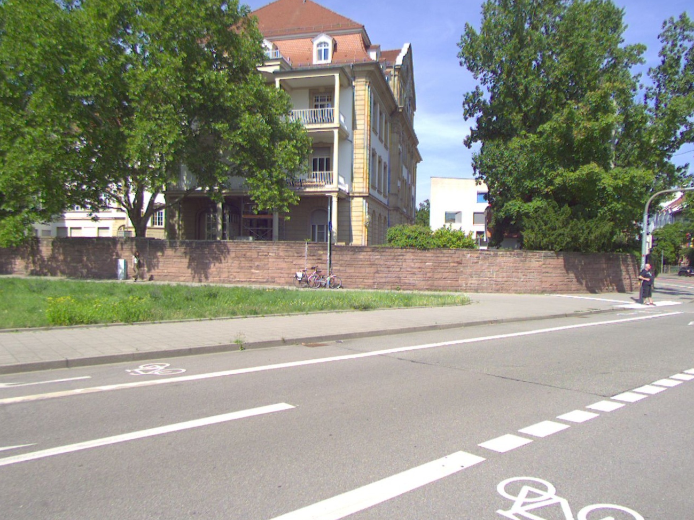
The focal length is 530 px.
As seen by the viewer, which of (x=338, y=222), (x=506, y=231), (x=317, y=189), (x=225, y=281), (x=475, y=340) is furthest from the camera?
(x=506, y=231)

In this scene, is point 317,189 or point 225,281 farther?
point 317,189

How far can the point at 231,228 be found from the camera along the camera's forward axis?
132 ft

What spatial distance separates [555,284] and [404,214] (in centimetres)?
2644

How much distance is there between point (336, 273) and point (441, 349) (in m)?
17.6

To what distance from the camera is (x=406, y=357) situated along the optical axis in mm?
9101

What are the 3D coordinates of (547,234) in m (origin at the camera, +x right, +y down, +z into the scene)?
(11.05, -1.35, 29.92)

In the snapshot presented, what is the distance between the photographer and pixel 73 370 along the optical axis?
740 centimetres

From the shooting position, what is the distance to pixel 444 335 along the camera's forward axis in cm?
1219

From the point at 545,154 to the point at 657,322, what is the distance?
2372cm

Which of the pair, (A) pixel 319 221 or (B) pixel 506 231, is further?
(B) pixel 506 231

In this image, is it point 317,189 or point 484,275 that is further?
point 317,189

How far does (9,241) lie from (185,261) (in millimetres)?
10438

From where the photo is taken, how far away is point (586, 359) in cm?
926

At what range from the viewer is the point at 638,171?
92.4 feet

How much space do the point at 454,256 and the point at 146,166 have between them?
57.9 ft

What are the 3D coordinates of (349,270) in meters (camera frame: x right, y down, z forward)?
(0.14, 0.52, 27.38)

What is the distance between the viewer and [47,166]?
26.4 meters

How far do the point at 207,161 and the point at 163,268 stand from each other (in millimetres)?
6206

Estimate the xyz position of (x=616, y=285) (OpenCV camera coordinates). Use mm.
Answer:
(16268, 1536, 32897)

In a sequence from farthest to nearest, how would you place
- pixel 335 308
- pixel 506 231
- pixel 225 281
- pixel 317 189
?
pixel 506 231 → pixel 317 189 → pixel 225 281 → pixel 335 308

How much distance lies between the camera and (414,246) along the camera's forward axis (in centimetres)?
2756

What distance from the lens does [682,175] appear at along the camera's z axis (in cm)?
3055
